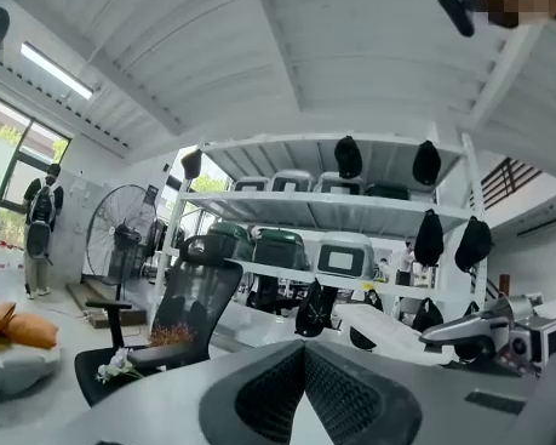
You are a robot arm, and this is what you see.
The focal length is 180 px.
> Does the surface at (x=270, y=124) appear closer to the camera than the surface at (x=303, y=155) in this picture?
no
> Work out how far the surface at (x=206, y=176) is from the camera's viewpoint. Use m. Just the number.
5.06
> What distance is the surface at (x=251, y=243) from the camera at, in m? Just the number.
1.25
